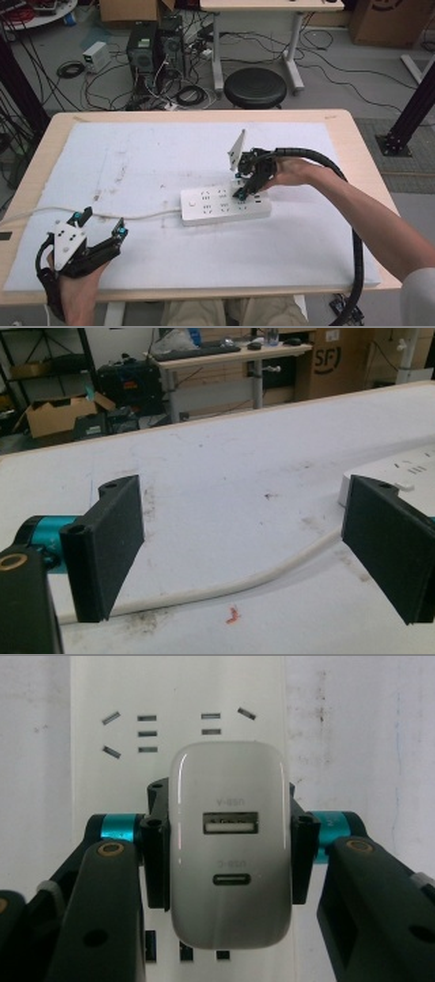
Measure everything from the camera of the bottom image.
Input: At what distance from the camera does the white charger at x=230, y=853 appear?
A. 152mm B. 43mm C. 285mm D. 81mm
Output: D
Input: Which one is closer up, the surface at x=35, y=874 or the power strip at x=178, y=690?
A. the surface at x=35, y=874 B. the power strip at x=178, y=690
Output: B
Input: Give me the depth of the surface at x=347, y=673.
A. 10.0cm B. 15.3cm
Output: B
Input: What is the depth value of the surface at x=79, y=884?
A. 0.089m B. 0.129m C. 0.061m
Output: C
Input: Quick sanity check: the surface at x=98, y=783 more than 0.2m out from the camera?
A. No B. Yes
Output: A
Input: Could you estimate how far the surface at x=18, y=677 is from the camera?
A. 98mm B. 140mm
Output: B
